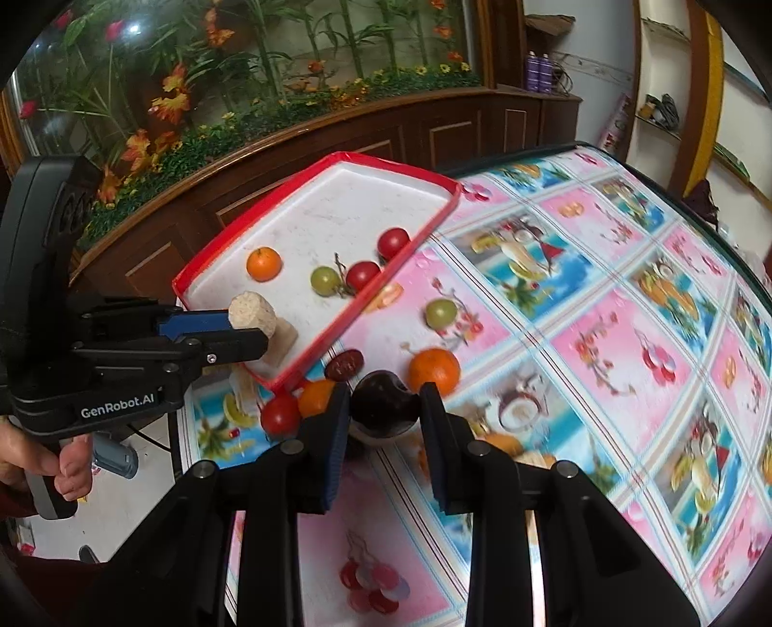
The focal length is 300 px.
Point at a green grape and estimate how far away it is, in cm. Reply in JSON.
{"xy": [325, 279], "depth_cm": 24.9}
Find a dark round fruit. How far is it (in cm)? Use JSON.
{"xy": [360, 273], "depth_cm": 24.3}
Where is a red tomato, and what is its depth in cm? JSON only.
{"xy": [392, 240], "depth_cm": 26.0}
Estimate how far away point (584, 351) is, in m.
0.20
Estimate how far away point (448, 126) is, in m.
1.01
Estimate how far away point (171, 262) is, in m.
0.81
